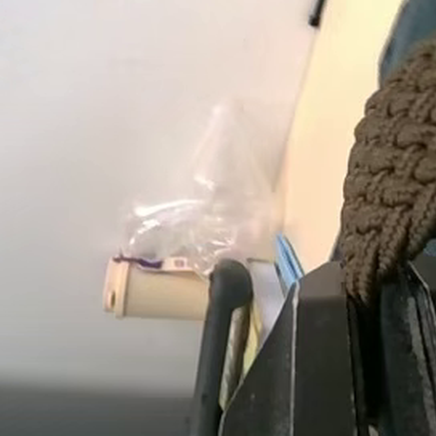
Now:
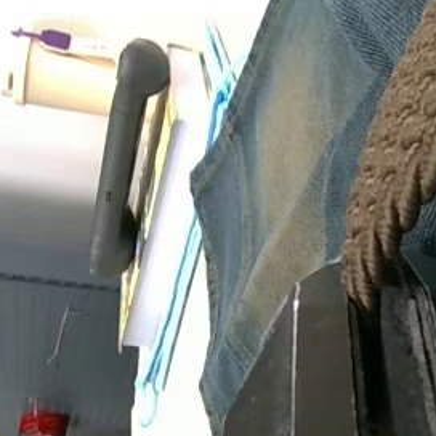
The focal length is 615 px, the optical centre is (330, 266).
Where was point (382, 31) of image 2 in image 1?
out of view
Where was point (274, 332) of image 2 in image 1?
on the gripper
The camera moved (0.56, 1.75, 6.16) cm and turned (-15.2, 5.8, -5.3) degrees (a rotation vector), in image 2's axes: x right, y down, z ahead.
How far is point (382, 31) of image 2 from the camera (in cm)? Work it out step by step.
Same point in image 1: out of view, so can't triangulate
Estimated depth ≈ 14.0 cm
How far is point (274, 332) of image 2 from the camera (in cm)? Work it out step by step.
Same point in image 1: it moves with the camera, so can't triangulate
Estimated depth ≈ 7.1 cm
